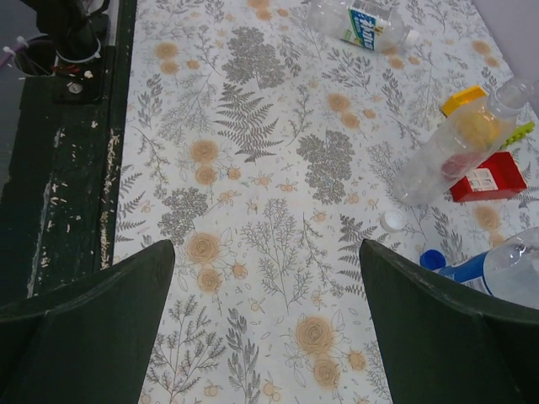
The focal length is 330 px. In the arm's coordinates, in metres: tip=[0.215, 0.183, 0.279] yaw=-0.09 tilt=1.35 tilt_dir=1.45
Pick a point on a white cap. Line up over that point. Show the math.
White cap: at (392, 220)
Going straight down, the gripper lands at: (241, 325)
Gap right in the picture ≈ 0.198 m
Gap up in the picture ≈ 0.136 m
Picture right, in the arm's axes = (cos(yaw), sin(yaw)) = (cos(-0.09), sin(-0.09)) = (0.996, -0.090)
Picture up, in the arm's axes = (-sin(yaw), cos(yaw)) = (0.090, 0.996)
Move = gap right × picture right + gap up × picture up = 0.198 × (0.996, -0.090) + 0.136 × (0.090, 0.996) = (0.209, 0.118) m
Target = tip + move = (0.215, 0.183) + (0.209, 0.118) = (0.424, 0.301) m
Distance to move = √(0.209² + 0.118²) = 0.240 m
Lined up already (within 0.02 m)? 0.240 ≥ 0.02, so no
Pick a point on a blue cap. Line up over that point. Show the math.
Blue cap: at (431, 260)
Going straight down, the gripper lands at: (241, 325)
Gap right in the picture ≈ 0.245 m
Gap up in the picture ≈ 0.083 m
Picture right, in the arm's axes = (cos(yaw), sin(yaw)) = (cos(-0.09), sin(-0.09)) = (0.996, -0.090)
Picture up, in the arm's axes = (-sin(yaw), cos(yaw)) = (0.090, 0.996)
Move = gap right × picture right + gap up × picture up = 0.245 × (0.996, -0.090) + 0.083 × (0.090, 0.996) = (0.251, 0.061) m
Target = tip + move = (0.215, 0.183) + (0.251, 0.061) = (0.466, 0.244) m
Distance to move = √(0.251² + 0.061²) = 0.258 m
Lined up already (within 0.02 m)? 0.258 ≥ 0.02, so no
